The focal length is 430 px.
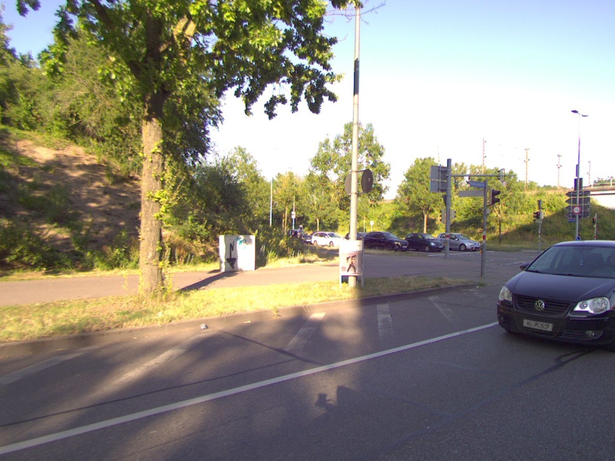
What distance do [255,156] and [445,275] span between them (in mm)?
41843

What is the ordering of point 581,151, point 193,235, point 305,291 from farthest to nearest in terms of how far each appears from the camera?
point 581,151 > point 193,235 > point 305,291

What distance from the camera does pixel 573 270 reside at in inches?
247

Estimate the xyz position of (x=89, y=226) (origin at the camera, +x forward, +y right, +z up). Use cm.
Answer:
(1418, -695, 12)

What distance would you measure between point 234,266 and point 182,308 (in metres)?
6.42

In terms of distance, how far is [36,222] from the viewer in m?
12.2

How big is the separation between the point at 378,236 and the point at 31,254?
26712mm

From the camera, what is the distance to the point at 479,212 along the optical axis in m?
58.3

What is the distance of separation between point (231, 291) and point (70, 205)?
9.61 m

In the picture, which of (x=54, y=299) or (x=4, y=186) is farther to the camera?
(x=4, y=186)

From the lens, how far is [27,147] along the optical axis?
1856cm

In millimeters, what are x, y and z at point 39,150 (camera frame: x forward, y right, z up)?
(18645, -11169, 3220)

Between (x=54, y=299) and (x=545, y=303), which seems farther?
(x=54, y=299)

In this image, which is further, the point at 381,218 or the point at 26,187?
the point at 381,218

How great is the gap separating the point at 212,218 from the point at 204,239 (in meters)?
1.16

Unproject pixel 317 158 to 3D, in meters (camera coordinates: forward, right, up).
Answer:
(33.22, 0.83, 5.30)

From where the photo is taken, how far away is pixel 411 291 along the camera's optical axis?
34.4 ft

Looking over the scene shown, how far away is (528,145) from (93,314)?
75.3 metres

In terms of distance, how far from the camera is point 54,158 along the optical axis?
61.0 feet

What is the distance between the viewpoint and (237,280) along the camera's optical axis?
1157cm

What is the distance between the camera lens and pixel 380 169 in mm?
32045

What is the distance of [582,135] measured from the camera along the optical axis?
101ft

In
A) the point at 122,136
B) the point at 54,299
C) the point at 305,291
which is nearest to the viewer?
the point at 54,299
